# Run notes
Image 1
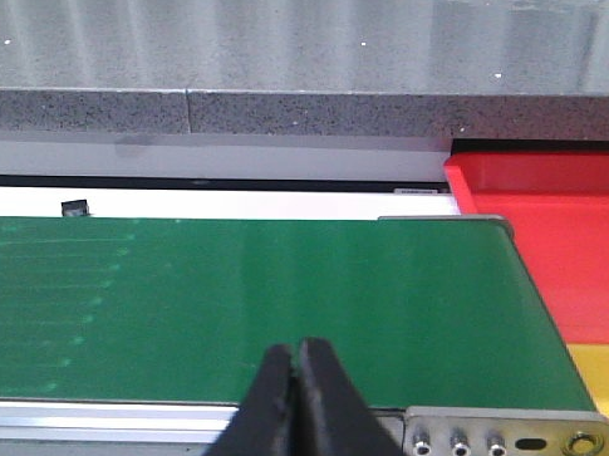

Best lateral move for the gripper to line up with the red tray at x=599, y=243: right.
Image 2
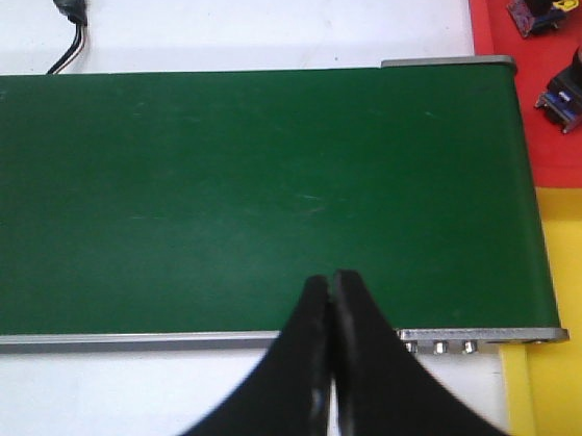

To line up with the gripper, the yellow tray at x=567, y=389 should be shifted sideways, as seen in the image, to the left.
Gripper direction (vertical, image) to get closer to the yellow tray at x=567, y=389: down.
